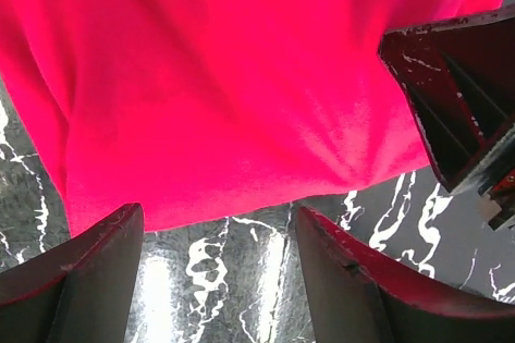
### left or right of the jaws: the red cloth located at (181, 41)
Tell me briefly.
To grasp the red cloth located at (181, 41), the jaws have to slide left.

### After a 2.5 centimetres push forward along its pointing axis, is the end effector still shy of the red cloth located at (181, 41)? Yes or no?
Yes.

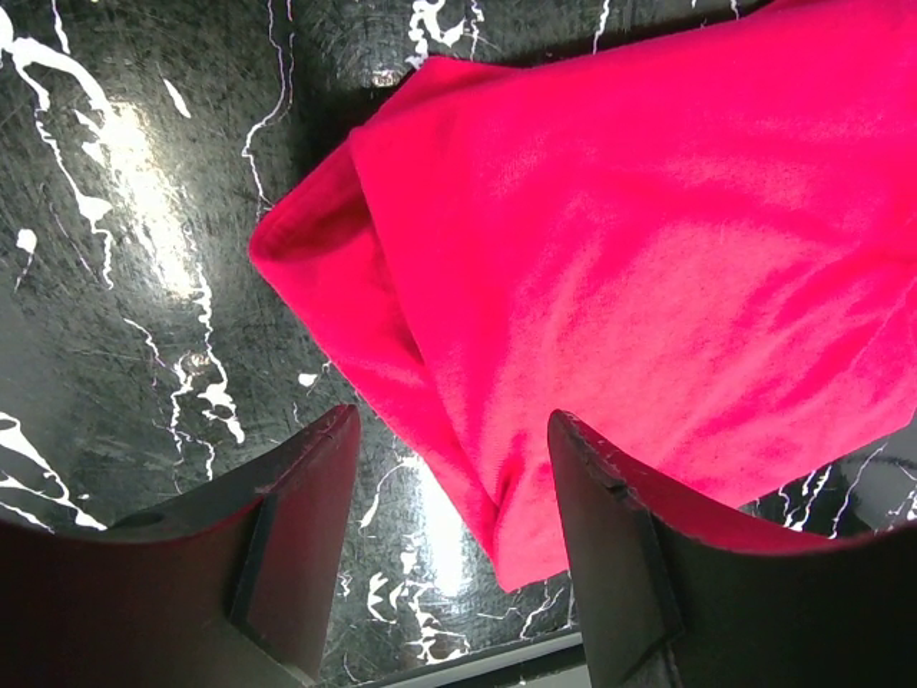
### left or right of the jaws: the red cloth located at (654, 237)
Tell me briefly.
To grasp the red cloth located at (654, 237), the jaws have to slide right.

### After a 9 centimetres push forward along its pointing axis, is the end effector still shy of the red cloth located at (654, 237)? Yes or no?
No.

